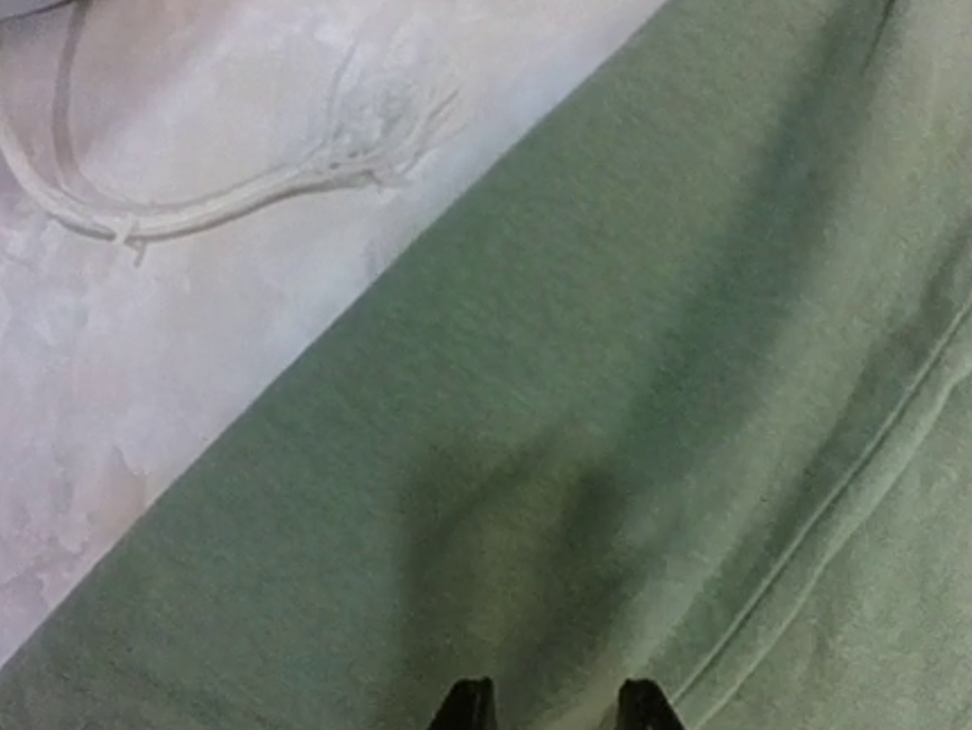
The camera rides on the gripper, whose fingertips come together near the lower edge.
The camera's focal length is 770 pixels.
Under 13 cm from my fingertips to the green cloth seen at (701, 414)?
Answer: yes
